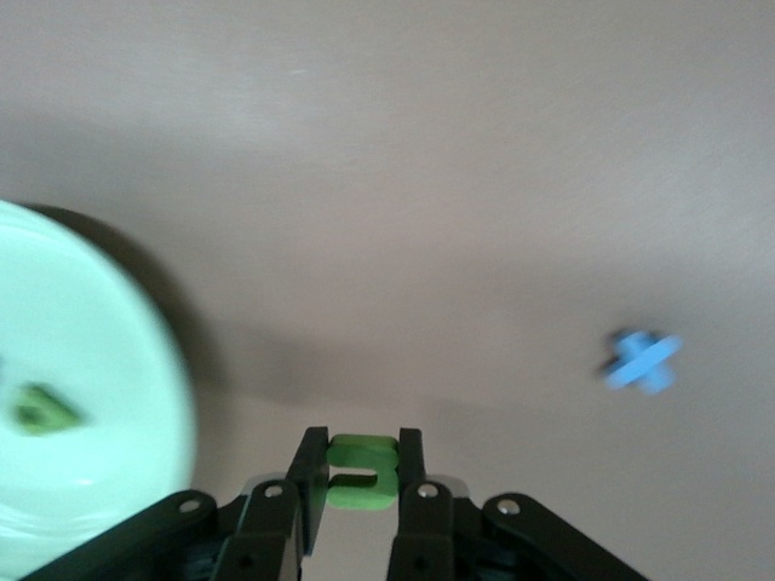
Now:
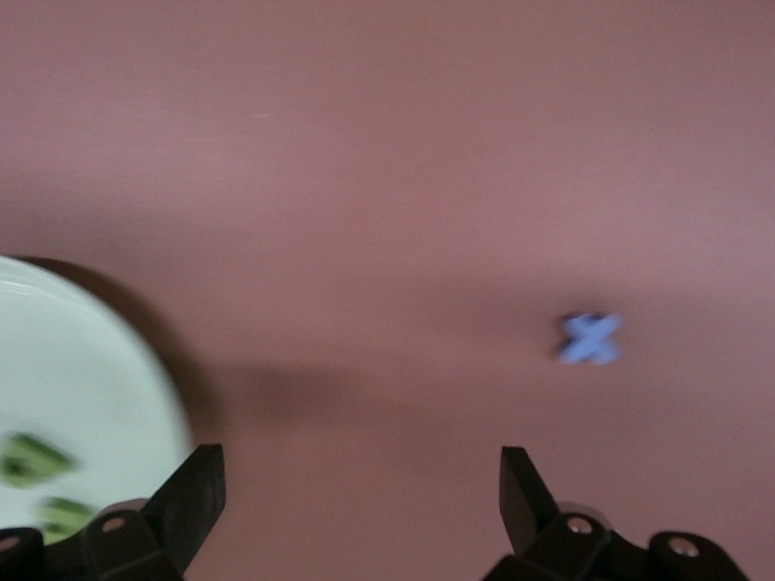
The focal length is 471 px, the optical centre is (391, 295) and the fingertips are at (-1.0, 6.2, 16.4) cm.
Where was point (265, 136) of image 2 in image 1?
[298, 95]
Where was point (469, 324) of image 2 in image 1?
[506, 327]
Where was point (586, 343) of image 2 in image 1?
[636, 365]
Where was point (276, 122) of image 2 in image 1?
[311, 80]
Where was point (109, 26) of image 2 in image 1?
out of view
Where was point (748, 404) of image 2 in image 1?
out of view
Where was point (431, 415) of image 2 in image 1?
[455, 415]
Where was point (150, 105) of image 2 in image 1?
[179, 52]
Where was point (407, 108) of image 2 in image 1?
[463, 73]
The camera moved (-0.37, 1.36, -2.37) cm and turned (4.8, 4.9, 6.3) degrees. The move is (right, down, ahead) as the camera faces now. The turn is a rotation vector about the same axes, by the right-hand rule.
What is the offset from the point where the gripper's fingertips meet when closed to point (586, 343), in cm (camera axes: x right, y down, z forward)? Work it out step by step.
Same point in image 1: (636, 365)
Lens distortion: small
Without the rotation = (636, 365) rotated by (-4.8, -4.9, -6.3) degrees = (598, 378)
Disparity in y = 378 - 343 = 35 px
Pixels from centre = 378 - 295 = 83 px
Depth = (focal length × move down - pixels from centre × move ahead) / disparity = (471 × 1.36 - 83 × (-2.37)) / 35 = (640.56 - (-196.71)) / 35 = 837.27 / 35 = 23.9 cm
Right of the camera = (x - centre x) × depth / focal length = (586 - 391) × 23.9 / 471 = 9.9 cm
Down from the camera = (y - centre y) × depth / focal length = (343 - 295) × 23.9 / 471 = 2.4 cm
Offset = (right, down, depth) - fingertips = (9.9, 2.4, 23.9) - (-1.0, 6.2, 16.4) = (10.9, -3.8, 7.5) cm
Between the fingers? no
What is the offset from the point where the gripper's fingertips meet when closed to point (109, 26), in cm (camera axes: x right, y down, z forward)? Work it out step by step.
Same point in image 1: out of view, so can't triangulate
Depth by eye ≈ 21.7 cm
Right of the camera ≈ -13.1 cm
Down from the camera ≈ -12.6 cm
Offset = (right, down, depth) - fingertips = (-13.1, -12.6, 21.7) - (-1.0, 6.2, 16.4) = (-12.1, -18.8, 5.3) cm
Between the fingers? no
